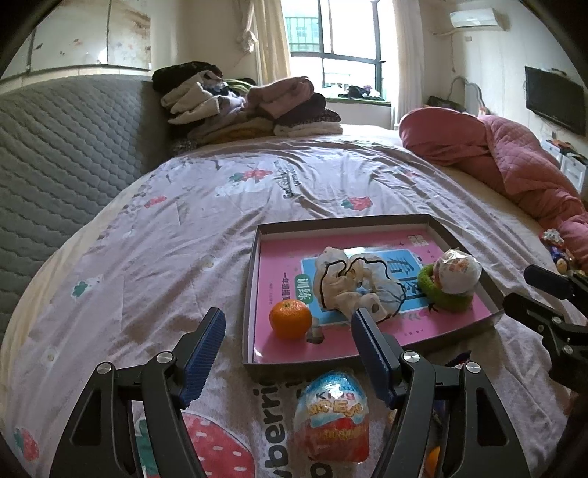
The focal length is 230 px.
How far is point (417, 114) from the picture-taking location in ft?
2.279

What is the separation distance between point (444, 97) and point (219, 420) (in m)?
3.792

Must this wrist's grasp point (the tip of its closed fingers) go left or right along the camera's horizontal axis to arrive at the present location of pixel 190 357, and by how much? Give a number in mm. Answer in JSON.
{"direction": "left", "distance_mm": 39}

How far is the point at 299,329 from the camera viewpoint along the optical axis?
205 mm

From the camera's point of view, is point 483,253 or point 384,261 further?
point 483,253

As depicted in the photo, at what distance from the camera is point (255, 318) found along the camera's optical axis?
238 mm

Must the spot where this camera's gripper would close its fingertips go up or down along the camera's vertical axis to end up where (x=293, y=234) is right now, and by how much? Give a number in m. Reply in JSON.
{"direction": "up", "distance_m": 0.062}

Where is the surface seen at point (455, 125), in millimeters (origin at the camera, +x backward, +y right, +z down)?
(-606, 642, -491)

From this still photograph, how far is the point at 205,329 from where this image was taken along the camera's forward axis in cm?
9.5

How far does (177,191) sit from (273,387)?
1.763ft

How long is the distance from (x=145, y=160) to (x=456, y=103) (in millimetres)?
3612

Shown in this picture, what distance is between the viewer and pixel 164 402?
0.051m

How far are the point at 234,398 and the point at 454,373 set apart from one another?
176mm

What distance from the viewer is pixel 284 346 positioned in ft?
0.686

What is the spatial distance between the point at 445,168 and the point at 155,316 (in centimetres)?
93.9

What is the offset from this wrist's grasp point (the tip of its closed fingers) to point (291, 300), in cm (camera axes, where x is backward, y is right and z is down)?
(-9.1, 0.1, 1.3)

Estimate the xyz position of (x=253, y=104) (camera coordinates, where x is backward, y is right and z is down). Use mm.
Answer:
(-1074, -209, -832)

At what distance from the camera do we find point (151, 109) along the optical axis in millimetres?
871

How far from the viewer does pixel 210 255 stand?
327 mm

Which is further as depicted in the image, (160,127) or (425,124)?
(160,127)

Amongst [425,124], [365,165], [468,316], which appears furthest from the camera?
[425,124]

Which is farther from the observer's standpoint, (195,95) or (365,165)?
(195,95)

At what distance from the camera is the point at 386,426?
13.4 centimetres

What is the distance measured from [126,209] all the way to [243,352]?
539 mm

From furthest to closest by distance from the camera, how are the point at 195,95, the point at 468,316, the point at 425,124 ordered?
1. the point at 195,95
2. the point at 425,124
3. the point at 468,316

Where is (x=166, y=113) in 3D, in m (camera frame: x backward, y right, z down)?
(-0.998, -0.726, -0.811)

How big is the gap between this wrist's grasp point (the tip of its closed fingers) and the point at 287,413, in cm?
10.4
